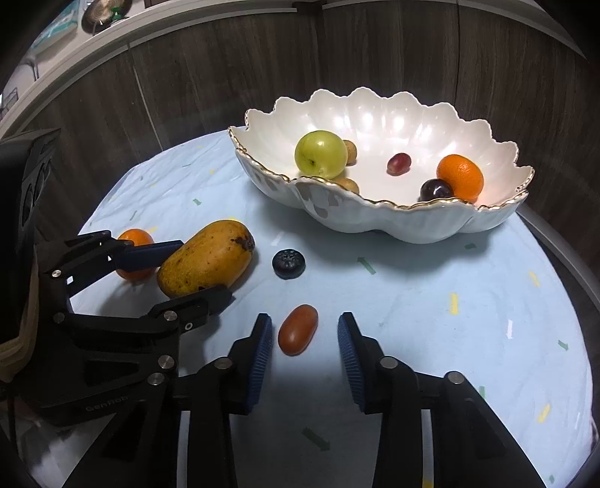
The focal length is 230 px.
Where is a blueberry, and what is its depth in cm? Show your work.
Location: (288, 261)
Edge pixels: (272, 266), (305, 261)
Size in pixels = √((305 − 272)² + (266 − 261)²) = 33 px
Actual size ≈ 2.2 cm
Distance = focal length × actual size ÷ size in pixels = 230 × 2.2 ÷ 33 = 15.3 cm
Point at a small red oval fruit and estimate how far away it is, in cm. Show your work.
Location: (296, 331)
Edge pixels: (284, 353), (311, 306)
Size in pixels = √((311 − 284)² + (353 − 306)²) = 54 px
Actual size ≈ 3.0 cm
Distance = focal length × actual size ÷ size in pixels = 230 × 3.0 ÷ 54 = 12.8 cm
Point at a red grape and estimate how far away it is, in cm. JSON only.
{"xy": [398, 163], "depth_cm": 20.1}
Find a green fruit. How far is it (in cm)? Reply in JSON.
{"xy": [321, 153], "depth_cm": 18.0}
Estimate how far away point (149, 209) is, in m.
0.231
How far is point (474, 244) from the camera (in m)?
0.148
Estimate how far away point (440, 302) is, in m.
0.126
